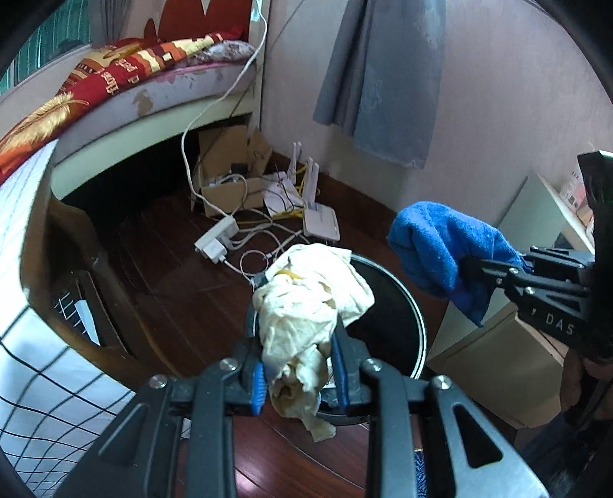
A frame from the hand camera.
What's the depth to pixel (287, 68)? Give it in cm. 61.1cm
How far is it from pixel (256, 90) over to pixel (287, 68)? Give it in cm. 15.0cm
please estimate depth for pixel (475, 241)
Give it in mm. 130mm
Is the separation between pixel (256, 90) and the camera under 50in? Yes
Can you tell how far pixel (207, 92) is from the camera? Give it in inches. 21.7in
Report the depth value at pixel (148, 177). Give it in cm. 79.1cm
